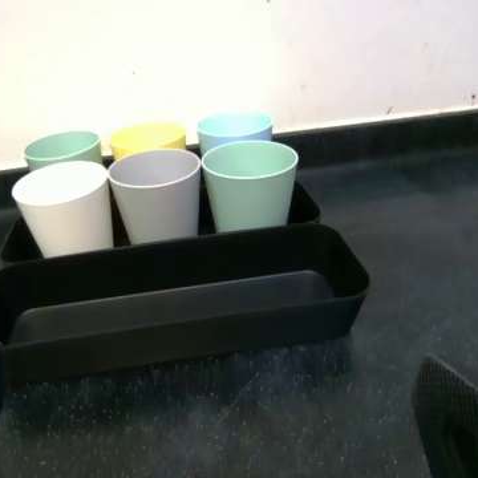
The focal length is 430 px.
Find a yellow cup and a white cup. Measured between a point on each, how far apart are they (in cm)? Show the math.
Yellow cup: pixel (167, 132), depth ≈ 42.3 cm
White cup: pixel (65, 205), depth ≈ 30.8 cm
Offset across the image ≈ 10.6 cm
Depth offset = 42.3 − 30.8 = 11.5 cm
Straight-line distance = √(offset across the image² + depth offset²) = √(10.6² + 11.5²) = 15.6 cm
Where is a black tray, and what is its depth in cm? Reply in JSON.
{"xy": [263, 287], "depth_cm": 33.2}
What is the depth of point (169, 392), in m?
0.26
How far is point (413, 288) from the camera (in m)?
0.32
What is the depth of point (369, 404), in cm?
24.4
